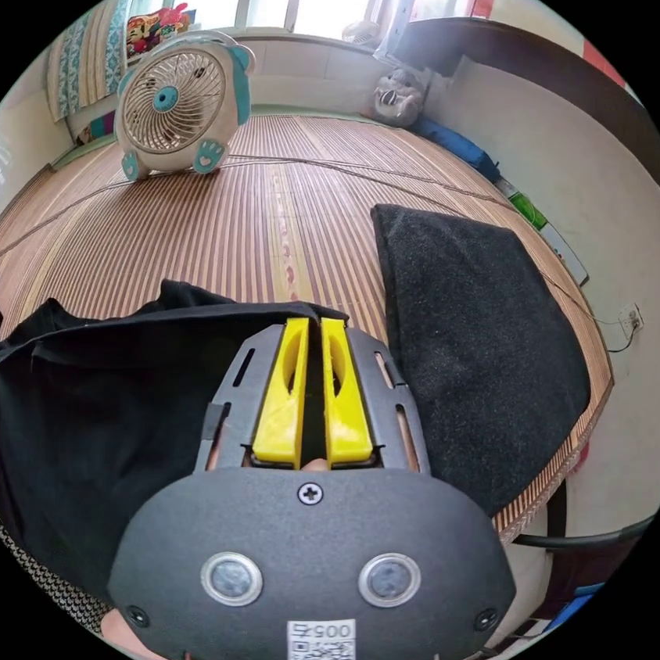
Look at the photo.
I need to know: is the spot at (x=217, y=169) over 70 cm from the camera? no
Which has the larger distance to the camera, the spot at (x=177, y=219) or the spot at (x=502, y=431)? the spot at (x=177, y=219)
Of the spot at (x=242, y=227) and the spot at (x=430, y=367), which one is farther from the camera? the spot at (x=242, y=227)
